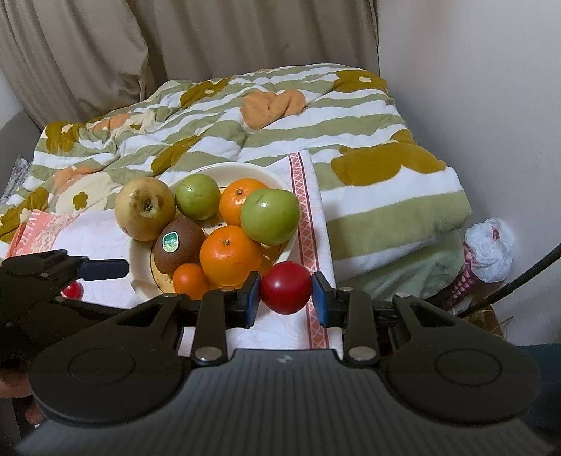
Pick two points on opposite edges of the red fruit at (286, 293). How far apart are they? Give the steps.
Real size ~ 2.8 cm
Opposite edges: (286, 261), (286, 314)
Apparent size = 314 - 261 = 53 px
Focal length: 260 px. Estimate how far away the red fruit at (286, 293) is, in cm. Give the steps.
Distance from the camera = focal length * real size / apparent size = 260 * 2.8 / 53 = 13.7 cm
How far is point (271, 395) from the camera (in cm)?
4.4
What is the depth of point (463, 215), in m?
0.38
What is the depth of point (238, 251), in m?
0.22
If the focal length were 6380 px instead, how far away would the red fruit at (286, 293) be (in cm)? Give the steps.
Distance from the camera = focal length * real size / apparent size = 6380 * 2.8 / 53 = 337.1 cm
